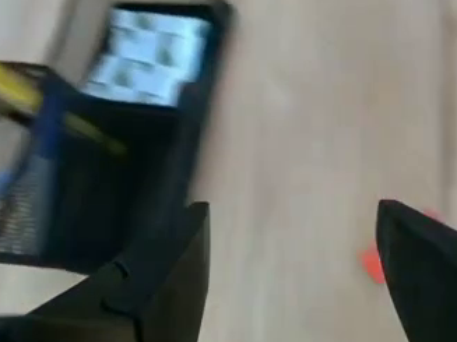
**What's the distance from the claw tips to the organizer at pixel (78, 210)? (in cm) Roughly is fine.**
21 centimeters

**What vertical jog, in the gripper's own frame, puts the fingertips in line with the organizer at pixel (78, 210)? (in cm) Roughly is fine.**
down 8 centimeters

